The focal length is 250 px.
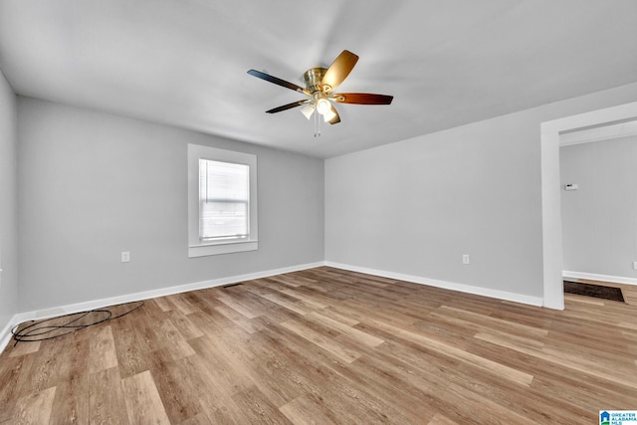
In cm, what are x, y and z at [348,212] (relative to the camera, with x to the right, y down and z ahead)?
(63, 0, 521)

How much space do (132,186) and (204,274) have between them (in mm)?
1587

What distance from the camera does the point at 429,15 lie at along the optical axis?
1603mm

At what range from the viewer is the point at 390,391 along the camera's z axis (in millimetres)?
1556

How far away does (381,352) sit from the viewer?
6.57ft

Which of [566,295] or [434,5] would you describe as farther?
[566,295]

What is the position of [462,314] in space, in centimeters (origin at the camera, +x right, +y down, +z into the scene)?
(159, 112, 277)

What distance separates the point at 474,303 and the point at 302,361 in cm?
240

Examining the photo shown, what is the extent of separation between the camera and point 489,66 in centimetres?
218

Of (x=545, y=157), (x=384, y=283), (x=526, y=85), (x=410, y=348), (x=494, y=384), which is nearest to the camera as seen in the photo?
(x=494, y=384)

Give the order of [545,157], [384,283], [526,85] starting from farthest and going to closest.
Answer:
1. [384,283]
2. [545,157]
3. [526,85]

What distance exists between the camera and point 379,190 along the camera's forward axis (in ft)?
15.4

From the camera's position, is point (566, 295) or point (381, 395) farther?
point (566, 295)

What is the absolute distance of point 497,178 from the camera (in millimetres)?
3359

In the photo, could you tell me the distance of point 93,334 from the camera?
234cm

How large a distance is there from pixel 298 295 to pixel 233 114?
2.54 metres

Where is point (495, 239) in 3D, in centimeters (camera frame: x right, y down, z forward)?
(238, 36, 337)

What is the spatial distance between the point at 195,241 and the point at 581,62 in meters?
4.76

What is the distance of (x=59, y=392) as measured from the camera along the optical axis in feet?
5.16

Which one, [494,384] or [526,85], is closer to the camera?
[494,384]

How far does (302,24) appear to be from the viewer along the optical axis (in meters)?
1.67

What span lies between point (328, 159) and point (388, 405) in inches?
188

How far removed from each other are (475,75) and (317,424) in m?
2.97
